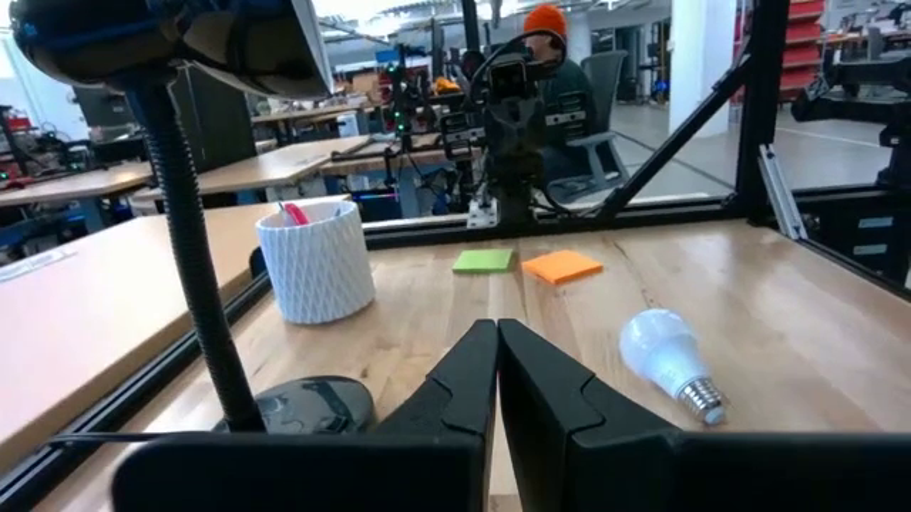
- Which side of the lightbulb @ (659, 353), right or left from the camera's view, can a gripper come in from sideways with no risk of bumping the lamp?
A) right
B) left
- A
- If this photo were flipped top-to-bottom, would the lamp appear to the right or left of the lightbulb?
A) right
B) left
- B
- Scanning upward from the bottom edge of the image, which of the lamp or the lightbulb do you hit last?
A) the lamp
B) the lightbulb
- A
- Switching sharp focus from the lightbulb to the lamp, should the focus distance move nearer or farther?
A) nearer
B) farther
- A
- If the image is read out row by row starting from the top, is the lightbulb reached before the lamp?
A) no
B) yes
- A
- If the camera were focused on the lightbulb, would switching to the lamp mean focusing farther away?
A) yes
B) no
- B
